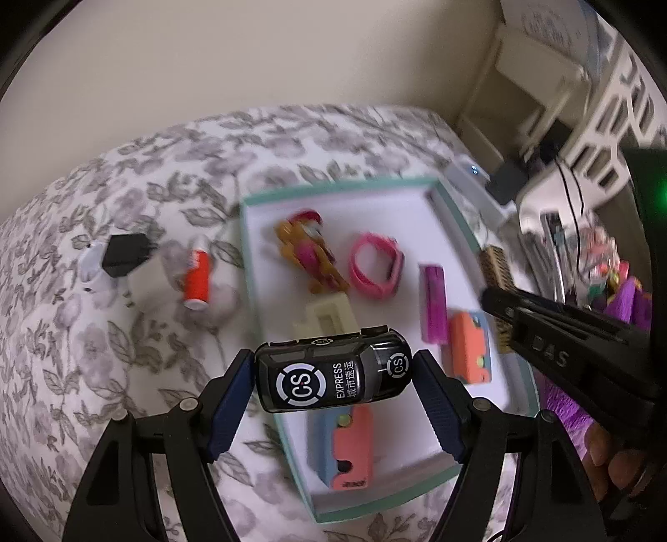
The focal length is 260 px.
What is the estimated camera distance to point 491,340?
8.92 inches

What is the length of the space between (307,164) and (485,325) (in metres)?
0.28

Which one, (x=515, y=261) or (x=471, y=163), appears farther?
(x=471, y=163)

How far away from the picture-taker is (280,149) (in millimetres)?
310

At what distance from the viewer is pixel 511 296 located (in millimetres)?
125

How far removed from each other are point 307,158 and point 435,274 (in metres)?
0.22

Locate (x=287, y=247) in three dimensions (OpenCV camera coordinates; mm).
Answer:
(-36, -31, 202)

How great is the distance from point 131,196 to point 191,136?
14.2 centimetres

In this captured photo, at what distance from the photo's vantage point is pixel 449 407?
2.85 inches

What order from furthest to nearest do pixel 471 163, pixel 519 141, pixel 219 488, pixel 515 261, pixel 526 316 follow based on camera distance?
1. pixel 519 141
2. pixel 471 163
3. pixel 515 261
4. pixel 219 488
5. pixel 526 316

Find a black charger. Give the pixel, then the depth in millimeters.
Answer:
(123, 254), 196 millimeters

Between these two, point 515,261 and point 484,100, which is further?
point 484,100

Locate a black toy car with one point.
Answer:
[334, 382]

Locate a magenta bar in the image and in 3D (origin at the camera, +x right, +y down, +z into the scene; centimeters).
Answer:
[434, 304], at (9.6, 1.7, 22.7)

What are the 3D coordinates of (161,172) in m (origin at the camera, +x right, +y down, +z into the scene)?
(-0.243, -0.163, 0.278)

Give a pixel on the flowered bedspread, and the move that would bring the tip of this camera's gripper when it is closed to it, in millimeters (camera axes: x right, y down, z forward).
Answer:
(125,200), offset (-287, -154, 124)

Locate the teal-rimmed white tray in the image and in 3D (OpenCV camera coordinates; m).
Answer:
[250, 265], at (-0.069, -0.018, 0.210)

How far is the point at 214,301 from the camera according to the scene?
21.7cm

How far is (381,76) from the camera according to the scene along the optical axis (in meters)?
0.36

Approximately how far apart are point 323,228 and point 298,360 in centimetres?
18.5

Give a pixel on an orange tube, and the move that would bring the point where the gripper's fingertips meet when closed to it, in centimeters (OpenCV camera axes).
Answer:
(197, 279), offset (-11.8, -4.1, 7.2)

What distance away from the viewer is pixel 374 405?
0.19 m

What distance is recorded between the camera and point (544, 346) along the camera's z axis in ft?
0.23
